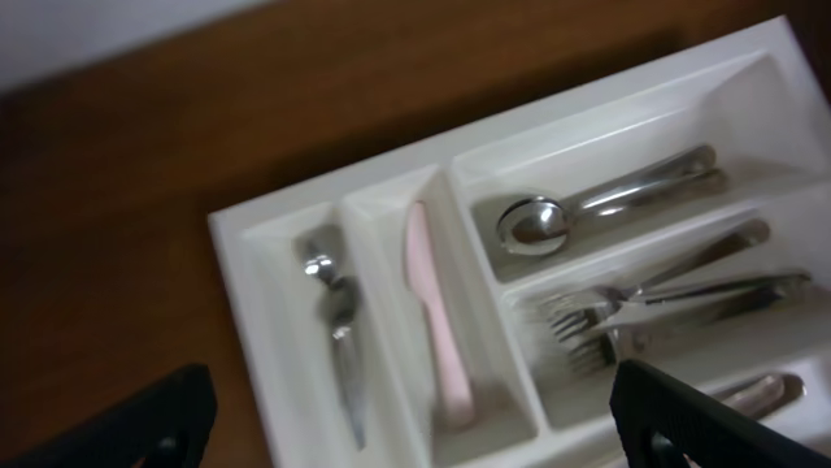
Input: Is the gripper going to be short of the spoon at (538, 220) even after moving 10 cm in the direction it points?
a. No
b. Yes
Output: b
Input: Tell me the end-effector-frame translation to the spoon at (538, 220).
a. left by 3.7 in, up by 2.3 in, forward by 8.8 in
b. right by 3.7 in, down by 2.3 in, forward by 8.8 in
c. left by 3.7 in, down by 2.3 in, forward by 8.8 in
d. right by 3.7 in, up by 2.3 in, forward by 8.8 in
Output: b
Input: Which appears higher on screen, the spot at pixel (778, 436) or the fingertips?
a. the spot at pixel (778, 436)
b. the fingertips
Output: b
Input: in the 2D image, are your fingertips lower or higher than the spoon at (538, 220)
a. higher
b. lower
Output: b
